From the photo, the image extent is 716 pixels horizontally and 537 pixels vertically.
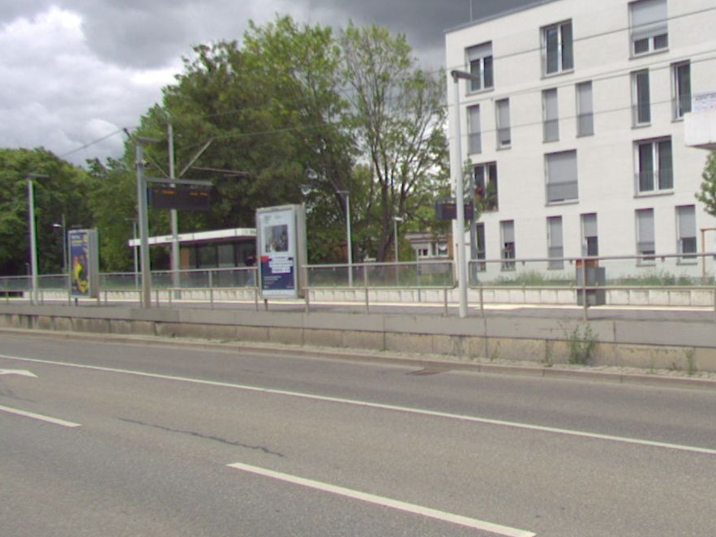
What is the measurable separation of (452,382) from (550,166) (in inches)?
1098

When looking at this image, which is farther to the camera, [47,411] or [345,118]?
[345,118]

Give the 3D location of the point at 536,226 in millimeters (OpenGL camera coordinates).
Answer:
(8734, 1990, -38689)

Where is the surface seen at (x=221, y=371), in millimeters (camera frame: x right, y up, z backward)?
(-2463, -1859, -15512)

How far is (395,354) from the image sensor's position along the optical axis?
14.3 metres

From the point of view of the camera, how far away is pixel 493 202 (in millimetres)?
41163

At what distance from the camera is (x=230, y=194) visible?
4371 cm

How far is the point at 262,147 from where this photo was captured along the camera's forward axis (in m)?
44.4

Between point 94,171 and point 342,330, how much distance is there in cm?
5605

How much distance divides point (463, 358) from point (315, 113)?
42.8 meters

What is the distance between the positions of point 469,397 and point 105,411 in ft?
15.3

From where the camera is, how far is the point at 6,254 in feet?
273

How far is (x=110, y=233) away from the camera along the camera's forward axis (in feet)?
213

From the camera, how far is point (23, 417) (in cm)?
1076

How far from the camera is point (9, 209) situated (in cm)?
8449

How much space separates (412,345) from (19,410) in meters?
5.98

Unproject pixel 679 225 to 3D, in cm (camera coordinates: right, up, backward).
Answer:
(1379, 178, -3326)

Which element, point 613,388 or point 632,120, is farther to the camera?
point 632,120

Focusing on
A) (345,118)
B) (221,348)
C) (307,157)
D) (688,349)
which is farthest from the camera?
(307,157)

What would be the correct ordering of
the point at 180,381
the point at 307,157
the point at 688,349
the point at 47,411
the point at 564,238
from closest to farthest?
the point at 688,349 → the point at 47,411 → the point at 180,381 → the point at 564,238 → the point at 307,157

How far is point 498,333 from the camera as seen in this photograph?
12.5 metres

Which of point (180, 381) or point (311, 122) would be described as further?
point (311, 122)

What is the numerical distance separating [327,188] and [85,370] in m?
38.7
